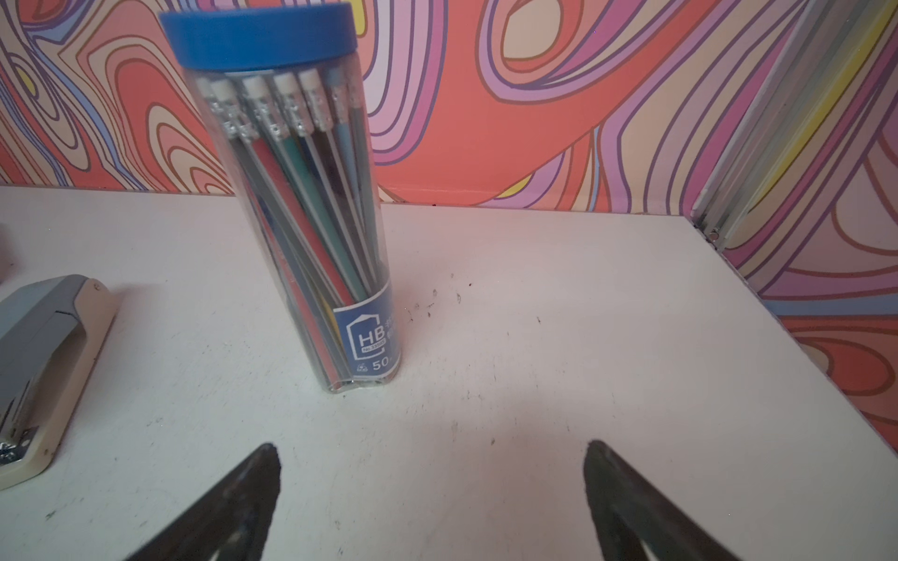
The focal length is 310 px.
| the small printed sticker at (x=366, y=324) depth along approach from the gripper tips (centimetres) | 10 |
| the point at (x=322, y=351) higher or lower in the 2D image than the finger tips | higher |
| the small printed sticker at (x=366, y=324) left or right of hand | left |
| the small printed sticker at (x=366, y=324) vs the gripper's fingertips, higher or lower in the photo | higher |
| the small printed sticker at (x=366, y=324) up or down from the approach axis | down |
